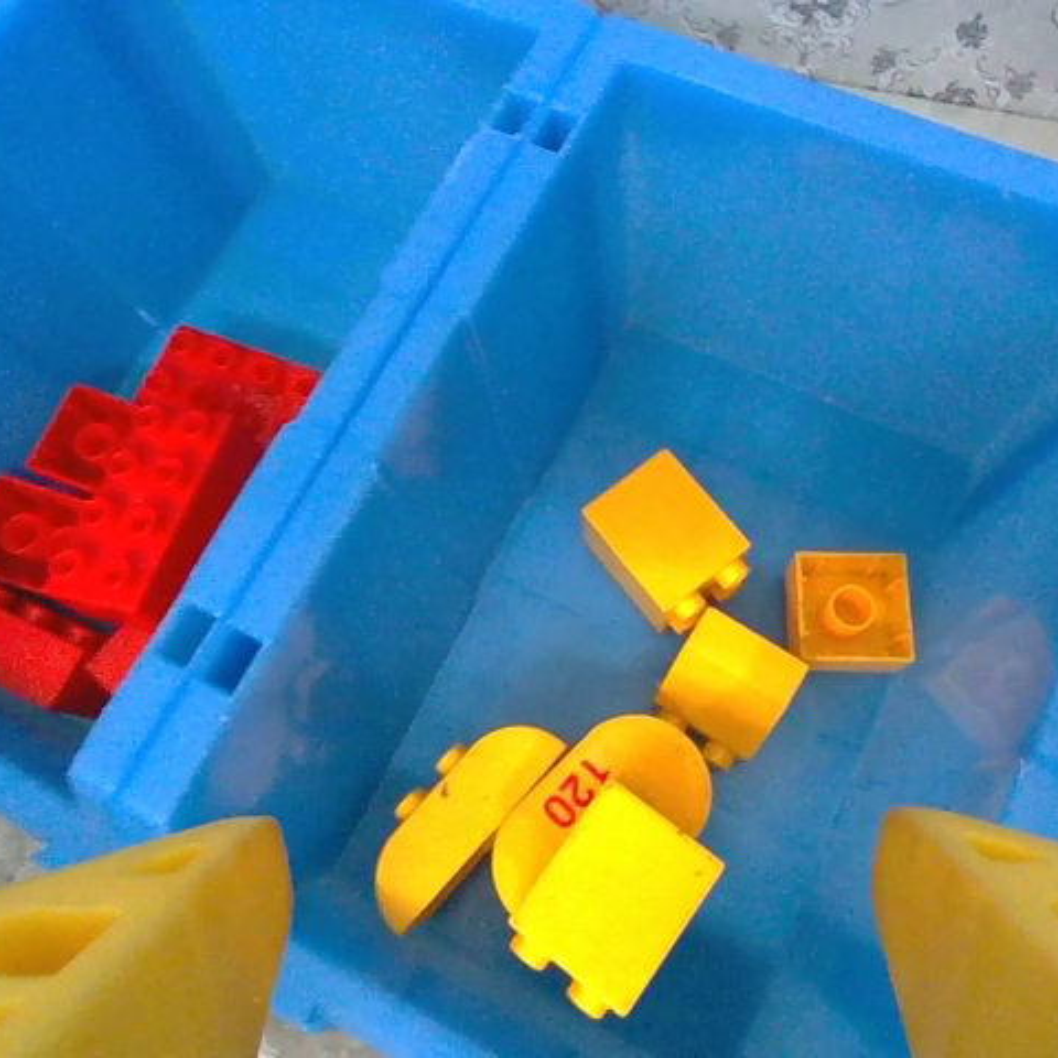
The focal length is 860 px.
deeper object, the yellow brick at pixel 730,684 vs the yellow lego at pixel 627,882: the yellow brick
the yellow lego at pixel 627,882 est. width: 3 centimeters
the blue bin at pixel 920,340 camera range: 24 centimeters
